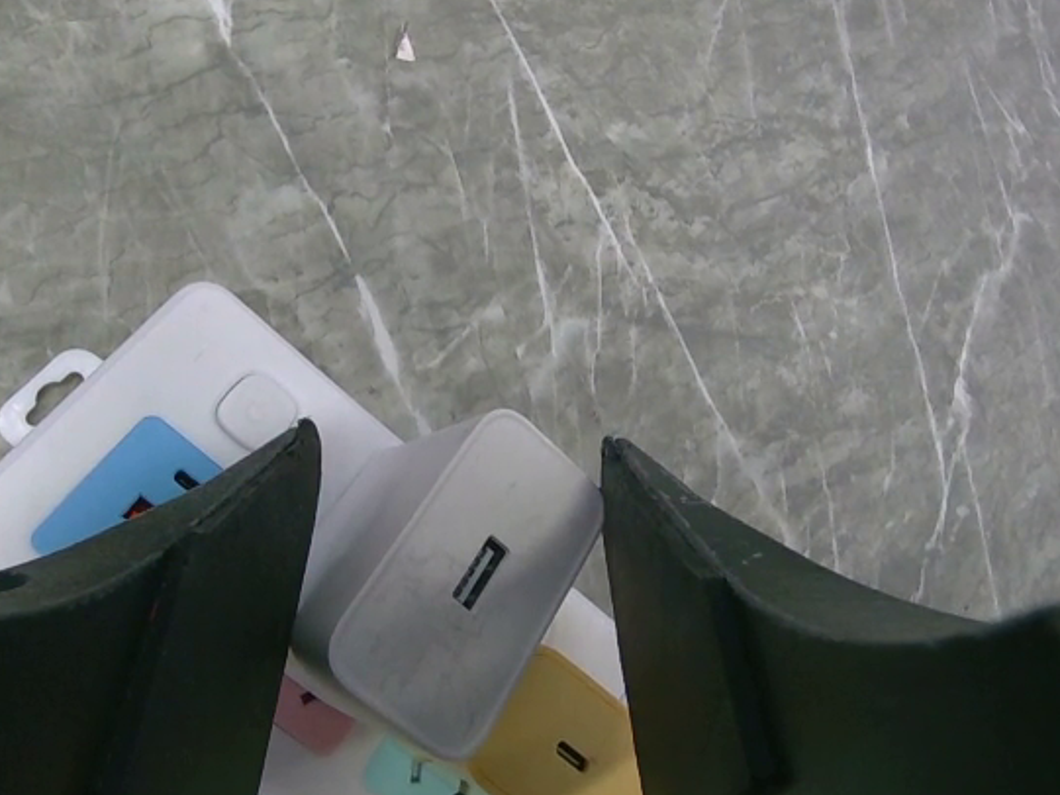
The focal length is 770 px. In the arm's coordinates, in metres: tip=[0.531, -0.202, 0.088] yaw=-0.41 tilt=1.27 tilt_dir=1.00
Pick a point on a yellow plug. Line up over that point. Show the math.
Yellow plug: pixel (555, 760)
Where the gripper would land: (458, 450)
Error right in the picture ≈ 0.026 m
Error up in the picture ≈ -0.057 m
Picture right, in the arm's axes = (cos(yaw), sin(yaw)) = (cos(-0.41), sin(-0.41)) = (0.917, -0.399)
Picture up, in the arm's axes = (-sin(yaw), cos(yaw)) = (0.399, 0.917)
Move = error right × picture right + error up × picture up = 0.026 × (0.917, -0.399) + (-0.057) × (0.399, 0.917) = (0.001, -0.063) m
New position = tip + move = (0.531, -0.202) + (0.001, -0.063) = (0.532, -0.265) m
Length of the move = √(0.001² + (-0.063)²) = 0.063 m
Lined up before the move (within 0.02 m)? 0.063 ≥ 0.02, so no
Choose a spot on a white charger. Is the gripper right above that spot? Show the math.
White charger: pixel (455, 549)
Where the gripper would land: (458, 450)
Error right in the picture ≈ -0.007 m
Error up in the picture ≈ -0.021 m
Picture right, in the arm's axes = (cos(yaw), sin(yaw)) = (cos(-0.41), sin(-0.41)) = (0.917, -0.399)
Picture up, in the arm's axes = (-sin(yaw), cos(yaw)) = (0.399, 0.917)
Move = error right × picture right + error up × picture up = -0.007 × (0.917, -0.399) + (-0.021) × (0.399, 0.917) = (-0.015, -0.016) m
New position = tip + move = (0.531, -0.202) + (-0.015, -0.016) = (0.516, -0.218) m
Length of the move = √((-0.015)² + (-0.016)²) = 0.022 m
Lined up (within 0.02 m)? 0.022 ≥ 0.02, so no
